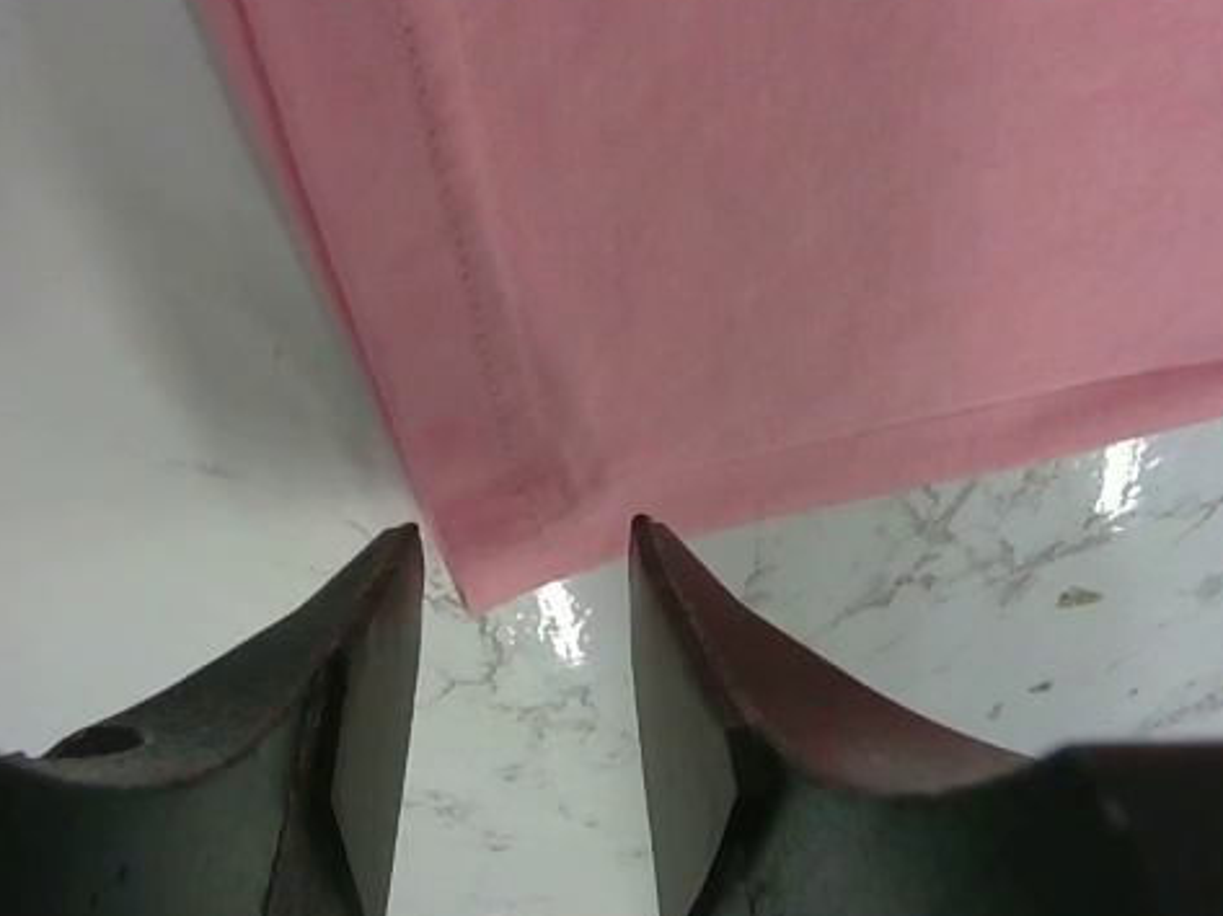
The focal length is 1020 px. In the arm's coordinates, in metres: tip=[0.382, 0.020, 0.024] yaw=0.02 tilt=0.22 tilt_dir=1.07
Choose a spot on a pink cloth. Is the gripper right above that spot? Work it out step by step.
Pink cloth: at (761, 156)
Where the gripper would land: (514, 503)
Offset right in the image ≈ 0.033 m
Offset up in the image ≈ 0.052 m
Image right, in the arm's axes = (cos(yaw), sin(yaw)) = (cos(0.02), sin(0.02)) = (1.000, 0.020)
Image up, in the arm's axes = (-sin(yaw), cos(yaw)) = (-0.020, 1.000)
Move = offset right * image right + offset up * image up = 0.033 * (1.000, 0.020) + 0.052 * (-0.020, 1.000) = (0.032, 0.053) m
New position = tip + move = (0.382, 0.020) + (0.032, 0.053) = (0.414, 0.073) m
Distance to move = sqrt(0.032^2 + 0.053^2) = 0.062 m
Lined up (within 0.02 m)? 0.062 >= 0.02, so no
